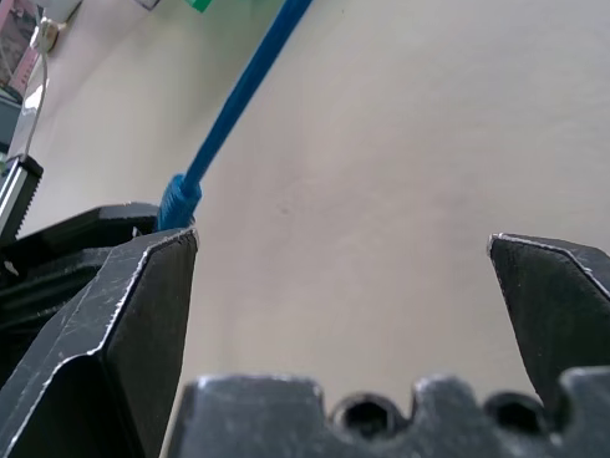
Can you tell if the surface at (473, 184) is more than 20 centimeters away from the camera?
nope
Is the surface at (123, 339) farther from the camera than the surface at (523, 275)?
nope
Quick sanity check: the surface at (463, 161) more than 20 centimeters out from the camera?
nope
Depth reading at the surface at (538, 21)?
about 13.9 centimeters
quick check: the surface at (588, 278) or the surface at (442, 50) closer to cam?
the surface at (588, 278)
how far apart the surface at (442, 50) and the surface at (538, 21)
about 3.2 centimeters
